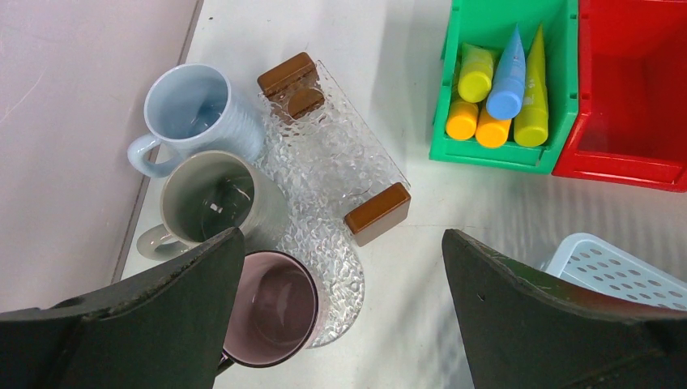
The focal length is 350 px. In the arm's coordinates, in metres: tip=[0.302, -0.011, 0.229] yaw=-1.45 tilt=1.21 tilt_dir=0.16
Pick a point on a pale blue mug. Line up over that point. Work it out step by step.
Pale blue mug: at (201, 117)
Going straight down, the gripper lands at: (369, 284)
Offset right in the picture ≈ -0.196 m
Offset up in the picture ≈ 0.196 m
Picture right, in the arm's axes = (cos(yaw), sin(yaw)) = (cos(-1.45), sin(-1.45)) = (0.121, -0.993)
Picture up, in the arm's axes = (-sin(yaw), cos(yaw)) = (0.993, 0.121)
Move = offset right × picture right + offset up × picture up = -0.196 × (0.121, -0.993) + 0.196 × (0.993, 0.121) = (0.171, 0.218) m
Target = tip + move = (0.302, -0.011) + (0.171, 0.218) = (0.473, 0.207) m
Distance to move = √(0.171² + 0.218²) = 0.277 m
Already lined up (within 0.02 m)? 0.277 ≥ 0.02, so no
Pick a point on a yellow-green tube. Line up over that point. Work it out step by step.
Yellow-green tube: at (531, 126)
Going straight down, the gripper lands at: (369, 284)
Offset right in the picture ≈ 0.154 m
Offset up in the picture ≈ 0.131 m
Picture right, in the arm's axes = (cos(yaw), sin(yaw)) = (cos(-1.45), sin(-1.45)) = (0.121, -0.993)
Picture up, in the arm's axes = (-sin(yaw), cos(yaw)) = (0.993, 0.121)
Move = offset right × picture right + offset up × picture up = 0.154 × (0.121, -0.993) + 0.131 × (0.993, 0.121) = (0.149, -0.137) m
Target = tip + move = (0.302, -0.011) + (0.149, -0.137) = (0.451, -0.148) m
Distance to move = √(0.149² + (-0.137)²) = 0.202 m
Already lined up (within 0.02 m)? 0.202 ≥ 0.02, so no
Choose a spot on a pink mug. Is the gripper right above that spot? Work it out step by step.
Pink mug: at (279, 309)
Going straight down, the gripper lands at: (369, 284)
Offset right in the picture ≈ -0.090 m
Offset up in the picture ≈ -0.024 m
Picture right, in the arm's axes = (cos(yaw), sin(yaw)) = (cos(-1.45), sin(-1.45)) = (0.121, -0.993)
Picture up, in the arm's axes = (-sin(yaw), cos(yaw)) = (0.993, 0.121)
Move = offset right × picture right + offset up × picture up = -0.090 × (0.121, -0.993) + (-0.024) × (0.993, 0.121) = (-0.035, 0.086) m
Target = tip + move = (0.302, -0.011) + (-0.035, 0.086) = (0.267, 0.075) m
Distance to move = √((-0.035)² + 0.086²) = 0.093 m
Lined up (within 0.02 m)? 0.093 ≥ 0.02, so no
